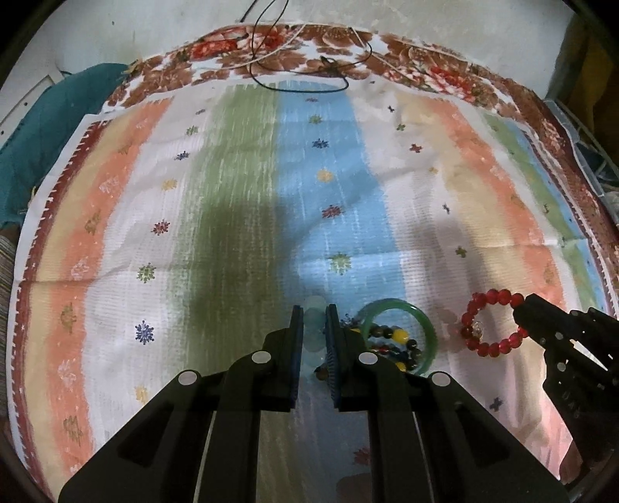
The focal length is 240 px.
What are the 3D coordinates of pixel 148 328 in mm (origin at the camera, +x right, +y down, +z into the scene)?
(-149, 66, 170)

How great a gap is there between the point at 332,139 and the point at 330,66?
310 mm

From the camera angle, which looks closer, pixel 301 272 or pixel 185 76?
pixel 301 272

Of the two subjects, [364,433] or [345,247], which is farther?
[345,247]

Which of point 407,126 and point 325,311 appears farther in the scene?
point 407,126

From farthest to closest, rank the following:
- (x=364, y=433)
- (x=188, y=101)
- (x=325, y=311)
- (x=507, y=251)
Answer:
(x=188, y=101), (x=507, y=251), (x=364, y=433), (x=325, y=311)

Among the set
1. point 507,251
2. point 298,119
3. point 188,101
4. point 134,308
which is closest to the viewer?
point 134,308

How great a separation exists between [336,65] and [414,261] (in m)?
0.50

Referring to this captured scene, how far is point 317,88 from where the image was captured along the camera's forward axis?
369 millimetres

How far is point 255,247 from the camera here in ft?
0.71

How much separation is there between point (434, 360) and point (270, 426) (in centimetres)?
14.8

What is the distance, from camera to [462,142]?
13.32 inches

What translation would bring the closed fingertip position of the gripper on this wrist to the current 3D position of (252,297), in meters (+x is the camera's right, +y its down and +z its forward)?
(-0.052, 0.001, 0.065)

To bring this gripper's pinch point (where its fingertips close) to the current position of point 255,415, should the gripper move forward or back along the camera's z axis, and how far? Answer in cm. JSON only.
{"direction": "back", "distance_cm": 7.9}

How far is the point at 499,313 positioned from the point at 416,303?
4.34 inches

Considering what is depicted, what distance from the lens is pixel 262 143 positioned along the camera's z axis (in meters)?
0.28

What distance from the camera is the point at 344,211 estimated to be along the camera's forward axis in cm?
24.0

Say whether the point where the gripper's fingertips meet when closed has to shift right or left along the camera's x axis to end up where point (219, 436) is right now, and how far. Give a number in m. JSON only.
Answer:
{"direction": "left", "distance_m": 0.022}

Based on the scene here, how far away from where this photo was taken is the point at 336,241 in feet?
0.73

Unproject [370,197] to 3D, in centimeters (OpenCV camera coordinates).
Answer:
(6.1, -6.3, 24.8)

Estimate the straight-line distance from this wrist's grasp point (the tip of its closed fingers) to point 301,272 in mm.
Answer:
81

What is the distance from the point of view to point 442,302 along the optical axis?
201mm

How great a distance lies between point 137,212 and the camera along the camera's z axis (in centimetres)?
22.4

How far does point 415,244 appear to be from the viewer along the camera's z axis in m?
0.23

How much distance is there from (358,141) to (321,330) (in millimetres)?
272

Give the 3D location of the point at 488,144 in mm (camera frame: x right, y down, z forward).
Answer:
(365, -232, 357)

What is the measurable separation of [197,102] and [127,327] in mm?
390
